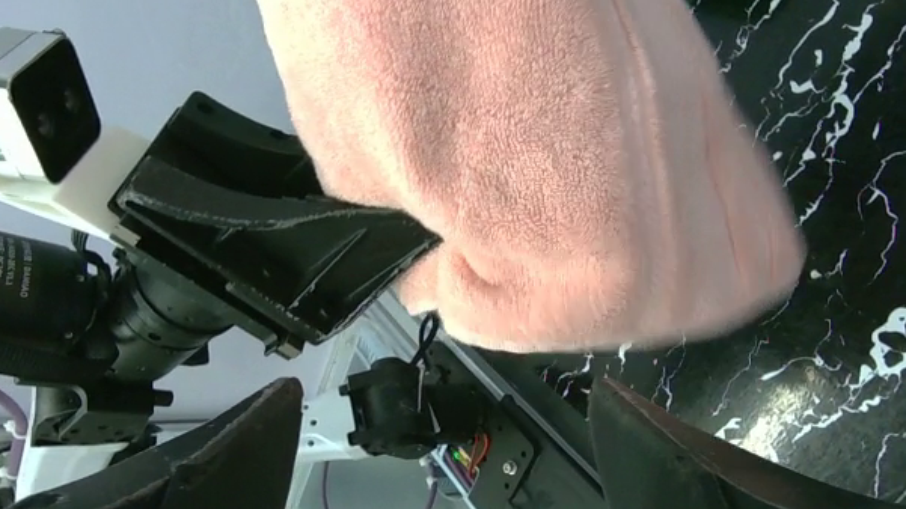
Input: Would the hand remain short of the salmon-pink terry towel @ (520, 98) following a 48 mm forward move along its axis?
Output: yep
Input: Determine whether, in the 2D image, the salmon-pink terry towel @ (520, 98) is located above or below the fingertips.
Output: above
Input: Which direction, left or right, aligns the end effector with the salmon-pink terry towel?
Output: right
